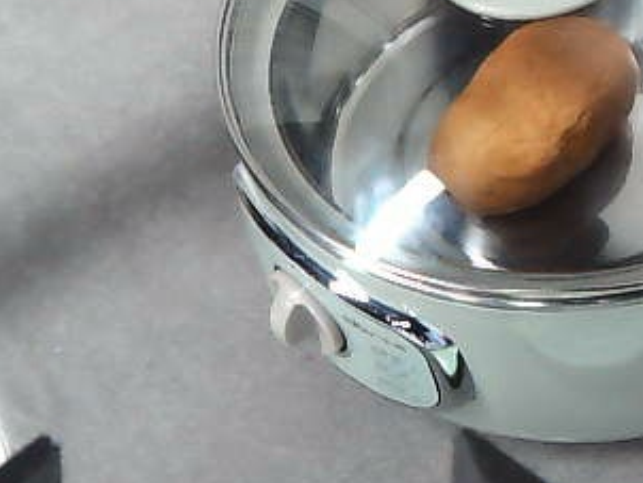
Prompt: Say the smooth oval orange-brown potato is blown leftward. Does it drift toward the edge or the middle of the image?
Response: the middle

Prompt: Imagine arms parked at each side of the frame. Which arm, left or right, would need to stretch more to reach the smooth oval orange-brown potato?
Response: left

